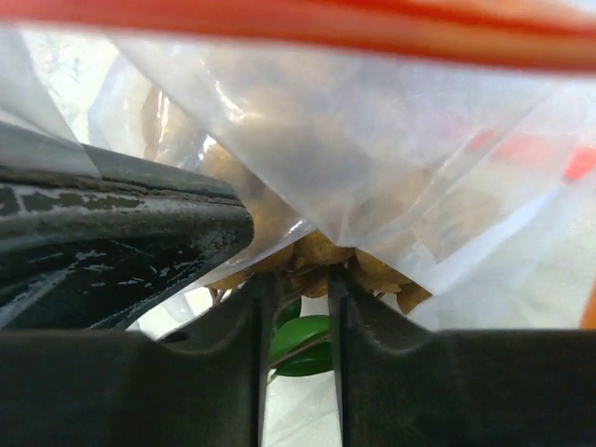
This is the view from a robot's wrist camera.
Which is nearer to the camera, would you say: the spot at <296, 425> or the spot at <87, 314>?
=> The spot at <87, 314>
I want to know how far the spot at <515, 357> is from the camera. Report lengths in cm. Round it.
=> Around 3 cm
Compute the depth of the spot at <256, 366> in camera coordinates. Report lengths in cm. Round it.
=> Around 9 cm
